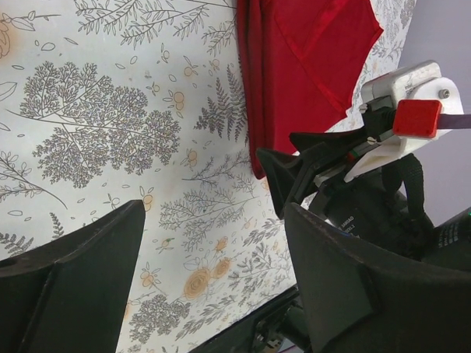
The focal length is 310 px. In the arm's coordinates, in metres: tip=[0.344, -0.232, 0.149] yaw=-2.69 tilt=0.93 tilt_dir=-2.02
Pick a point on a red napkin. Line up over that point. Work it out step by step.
Red napkin: pixel (307, 34)
Spot straight below the gripper: (94, 154)
Offset right in the image ≈ 0.272 m
Offset up in the image ≈ 0.096 m
Image right, in the arm's axes = (cos(yaw), sin(yaw)) = (cos(-2.69), sin(-2.69)) = (-0.900, -0.436)
Image up, in the arm's axes = (-sin(yaw), cos(yaw)) = (0.436, -0.900)
Move = offset right × image right + offset up × image up = 0.272 × (-0.900, -0.436) + 0.096 × (0.436, -0.900) = (-0.203, -0.205) m
New position = tip + move = (0.344, -0.232) + (-0.203, -0.205) = (0.141, -0.437) m
Distance to move = √((-0.203)² + (-0.205)²) = 0.289 m
Lined up already (within 0.02 m)? 0.289 ≥ 0.02, so no
